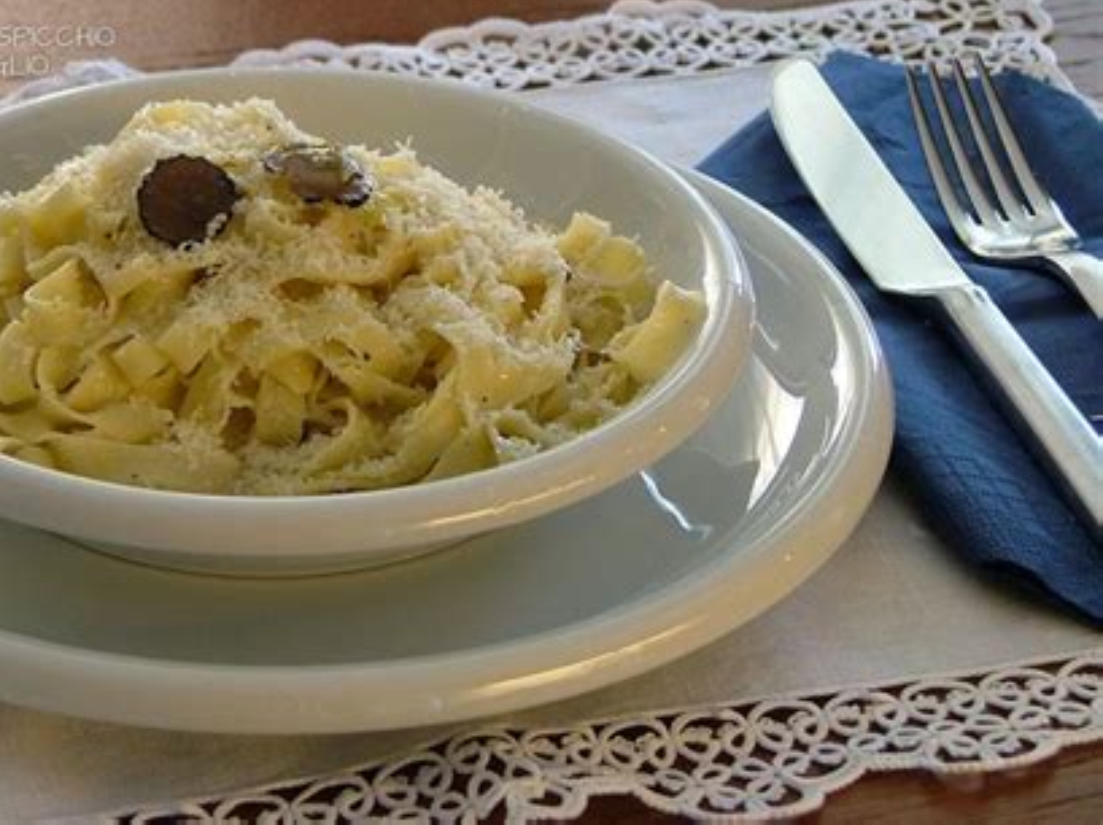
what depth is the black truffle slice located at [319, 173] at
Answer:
The depth of the black truffle slice located at [319, 173] is 587 millimetres.
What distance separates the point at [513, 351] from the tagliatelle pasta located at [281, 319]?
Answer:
The point at [513, 351] and the tagliatelle pasta located at [281, 319] sit about 49 millimetres from each other.
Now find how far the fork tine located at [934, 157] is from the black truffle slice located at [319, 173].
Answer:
The Euclidean distance from the black truffle slice located at [319, 173] to the fork tine located at [934, 157] measures 204 millimetres.
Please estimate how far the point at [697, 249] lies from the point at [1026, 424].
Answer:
The straight-line distance between the point at [697, 249] and the point at [1026, 424] is 82 millimetres.
